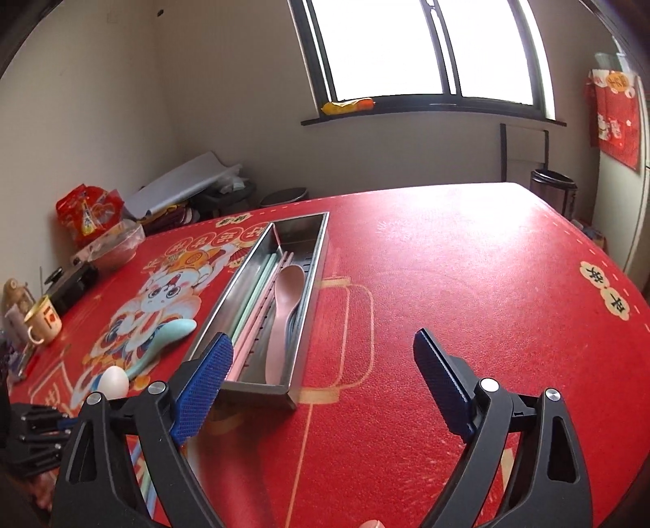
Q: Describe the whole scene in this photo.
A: A black two-jawed gripper with blue pads reaches over a table with a red, festively patterned covering. On it, a grey rectangular tray holds a pink spoon and some thin pink and green sticks, with a pale teal spoon, a white egg-shaped object and a mug to the left. Behind the table are a pale wall, a bright window and a black bin.
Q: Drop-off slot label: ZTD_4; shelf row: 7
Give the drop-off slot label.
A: ZTD_4
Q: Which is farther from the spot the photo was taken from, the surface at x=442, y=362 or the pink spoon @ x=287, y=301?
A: the pink spoon @ x=287, y=301
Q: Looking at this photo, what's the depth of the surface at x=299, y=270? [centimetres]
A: about 27.5 cm
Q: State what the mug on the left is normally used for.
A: Holding drinks
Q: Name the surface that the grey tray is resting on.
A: A table with a red patterned covering
